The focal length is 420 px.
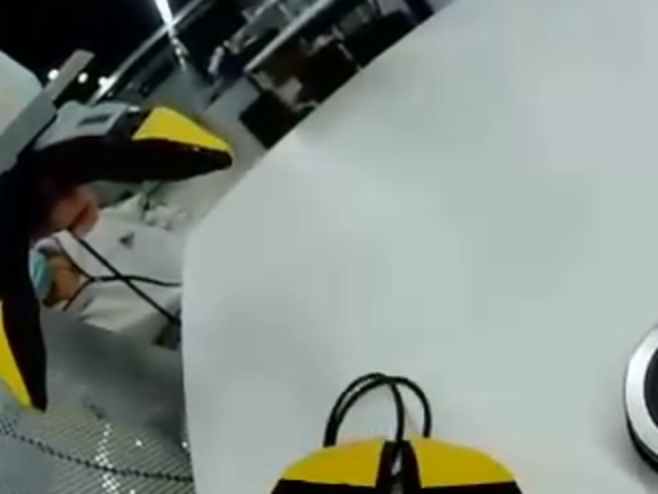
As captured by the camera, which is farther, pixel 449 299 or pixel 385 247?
pixel 385 247

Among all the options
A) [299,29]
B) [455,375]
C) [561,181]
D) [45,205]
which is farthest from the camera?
[299,29]

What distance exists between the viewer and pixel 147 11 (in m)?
3.73

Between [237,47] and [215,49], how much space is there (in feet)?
0.78

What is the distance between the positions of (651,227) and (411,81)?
0.30m

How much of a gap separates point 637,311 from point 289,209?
10.74 inches

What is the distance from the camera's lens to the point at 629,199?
0.418ft

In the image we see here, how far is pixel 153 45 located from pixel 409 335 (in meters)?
4.81

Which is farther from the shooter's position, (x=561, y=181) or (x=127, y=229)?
(x=127, y=229)

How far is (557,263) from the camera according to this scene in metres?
0.14

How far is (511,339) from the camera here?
12.9 centimetres

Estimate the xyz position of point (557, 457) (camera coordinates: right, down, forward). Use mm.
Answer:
(59, 58, 92)

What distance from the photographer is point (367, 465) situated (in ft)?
0.28

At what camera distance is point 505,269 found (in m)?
0.15

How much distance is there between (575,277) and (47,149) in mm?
245

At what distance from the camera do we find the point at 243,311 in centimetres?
27.4

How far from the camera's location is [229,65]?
3379mm

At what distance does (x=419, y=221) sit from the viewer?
0.21 m

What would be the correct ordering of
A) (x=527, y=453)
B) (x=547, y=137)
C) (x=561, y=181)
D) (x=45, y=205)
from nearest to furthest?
(x=527, y=453) → (x=561, y=181) → (x=547, y=137) → (x=45, y=205)

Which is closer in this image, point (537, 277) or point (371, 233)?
point (537, 277)

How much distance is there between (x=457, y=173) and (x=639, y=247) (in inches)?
4.58

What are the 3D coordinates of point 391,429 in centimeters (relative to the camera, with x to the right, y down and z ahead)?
(2.0, 6.4, 13.7)

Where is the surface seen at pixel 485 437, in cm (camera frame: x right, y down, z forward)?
(4.5, 5.8, 11.1)
